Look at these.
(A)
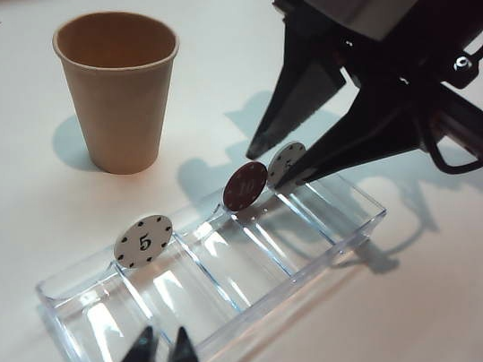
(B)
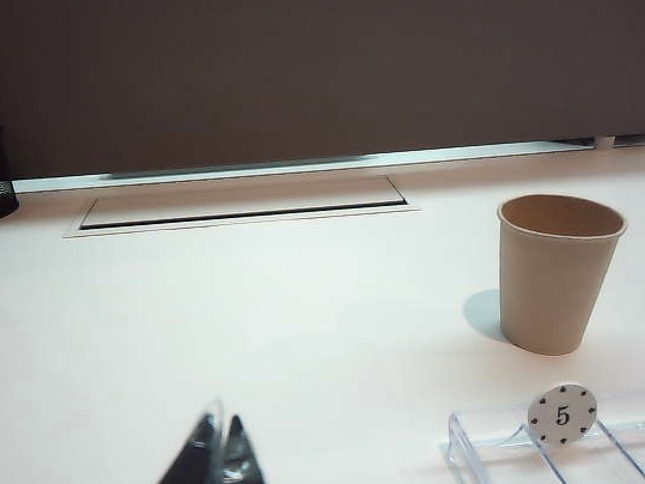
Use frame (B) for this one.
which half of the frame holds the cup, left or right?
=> right
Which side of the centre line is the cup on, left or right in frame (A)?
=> left
